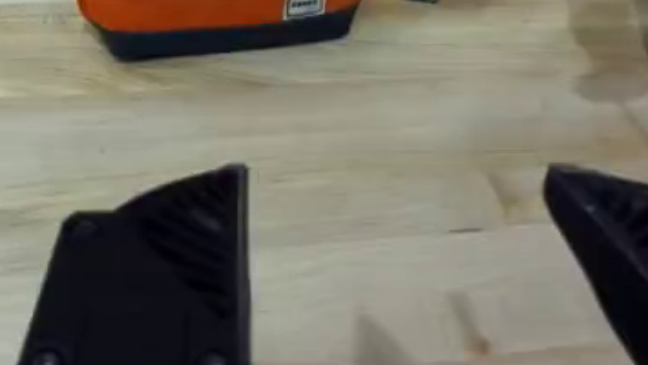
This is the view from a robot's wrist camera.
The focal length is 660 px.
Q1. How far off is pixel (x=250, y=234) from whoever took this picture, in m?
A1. 0.478 m.

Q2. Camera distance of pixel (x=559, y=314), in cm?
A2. 50.7 cm.

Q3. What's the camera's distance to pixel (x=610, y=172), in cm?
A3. 57.2 cm.

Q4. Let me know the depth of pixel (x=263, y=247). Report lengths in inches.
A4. 18.8 in.

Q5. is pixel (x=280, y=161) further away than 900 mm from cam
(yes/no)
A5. No.

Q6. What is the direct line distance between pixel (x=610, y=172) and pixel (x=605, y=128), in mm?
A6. 43 mm.

